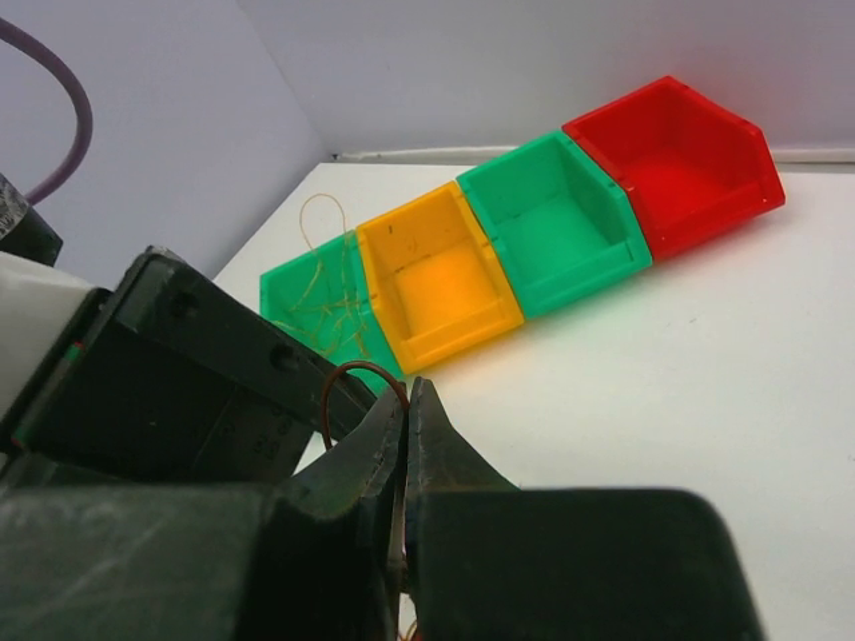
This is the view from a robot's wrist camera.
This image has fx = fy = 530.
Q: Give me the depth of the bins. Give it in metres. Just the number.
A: 0.557
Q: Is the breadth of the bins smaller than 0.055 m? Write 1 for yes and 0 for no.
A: 0
